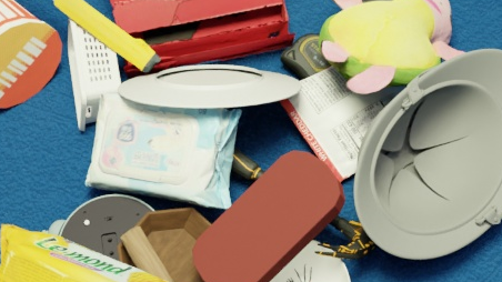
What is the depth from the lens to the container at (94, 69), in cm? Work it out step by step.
Edge pixels: (69, 22), (84, 130)
Actual span across the line of sight ≈ 13.3 cm
Span in the image = √((84 - 69)² + (130 - 22)²) = 109 px
Focal length ≈ 1020 px
Depth = focal length × actual span / span in the image = 1020 × 13.3 / 109 = 124.5 cm
